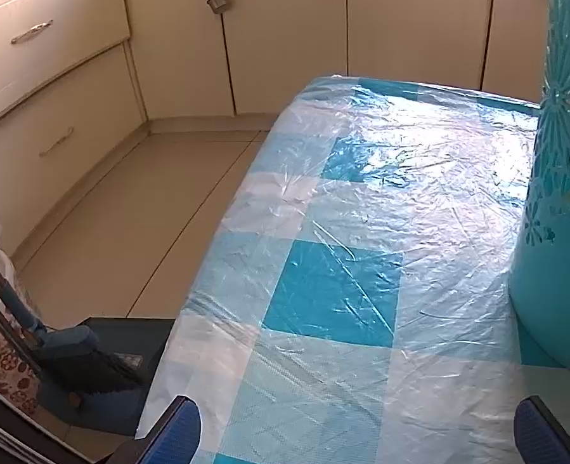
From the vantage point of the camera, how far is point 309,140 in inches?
10.96

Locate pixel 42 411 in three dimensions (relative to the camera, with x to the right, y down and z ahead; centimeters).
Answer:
(-47.8, 30.5, 57.6)

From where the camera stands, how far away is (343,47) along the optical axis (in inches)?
38.83

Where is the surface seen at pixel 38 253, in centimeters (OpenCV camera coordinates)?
(-73.5, 3.2, 98.8)

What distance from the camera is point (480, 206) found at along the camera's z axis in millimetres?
207

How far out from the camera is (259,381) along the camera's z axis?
14.1cm

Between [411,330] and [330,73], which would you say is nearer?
[411,330]

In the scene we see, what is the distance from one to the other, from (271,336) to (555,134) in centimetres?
13.2

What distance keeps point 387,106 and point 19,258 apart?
1.046 m

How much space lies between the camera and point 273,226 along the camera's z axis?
21.0cm

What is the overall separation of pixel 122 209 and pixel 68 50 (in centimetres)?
50.4

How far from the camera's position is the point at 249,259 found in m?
0.193

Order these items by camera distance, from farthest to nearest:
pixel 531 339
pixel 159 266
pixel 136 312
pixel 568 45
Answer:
pixel 159 266, pixel 136 312, pixel 531 339, pixel 568 45

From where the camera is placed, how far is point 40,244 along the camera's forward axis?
3.279 feet

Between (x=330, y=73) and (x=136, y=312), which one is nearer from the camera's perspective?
(x=136, y=312)

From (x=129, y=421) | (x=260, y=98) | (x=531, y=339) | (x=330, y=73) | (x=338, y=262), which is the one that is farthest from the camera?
(x=260, y=98)

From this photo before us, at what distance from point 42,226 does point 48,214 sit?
37mm

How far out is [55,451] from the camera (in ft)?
1.005

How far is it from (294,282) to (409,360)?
0.210 feet

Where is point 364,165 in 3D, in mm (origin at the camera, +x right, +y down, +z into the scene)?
(50, -44, 247)

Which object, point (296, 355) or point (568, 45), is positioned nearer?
point (568, 45)

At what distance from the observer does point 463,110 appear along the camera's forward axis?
11.90 inches

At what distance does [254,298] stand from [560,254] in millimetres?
128
